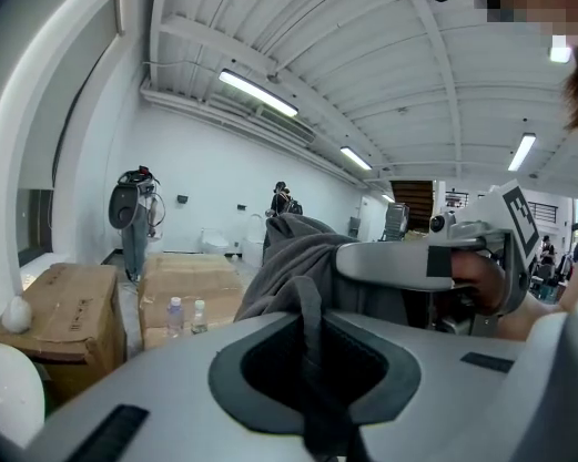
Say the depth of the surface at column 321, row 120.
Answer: 252.2 cm
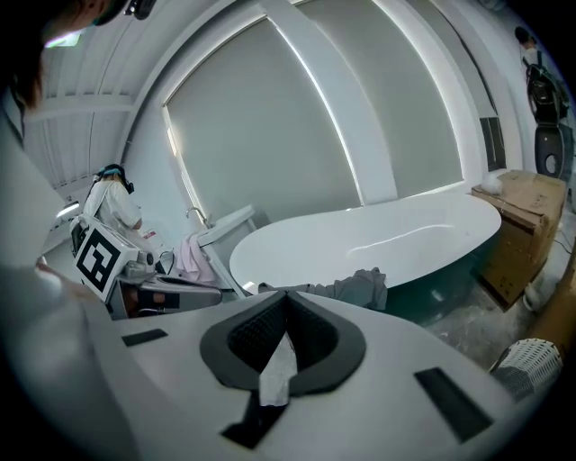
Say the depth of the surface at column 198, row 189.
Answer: 131.9 cm
